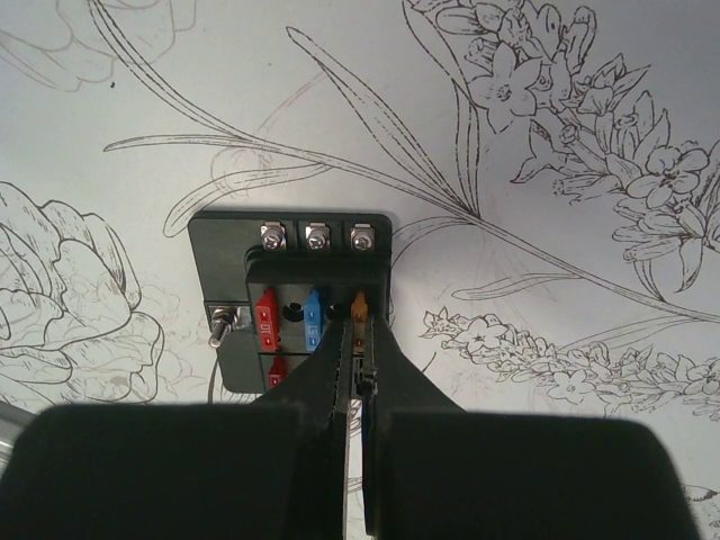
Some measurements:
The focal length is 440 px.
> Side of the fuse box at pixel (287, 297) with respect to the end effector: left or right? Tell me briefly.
Left!
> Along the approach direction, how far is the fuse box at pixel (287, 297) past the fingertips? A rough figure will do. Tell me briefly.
Roughly 1 cm.
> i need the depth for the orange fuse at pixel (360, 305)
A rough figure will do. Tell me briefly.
Around 15 cm.
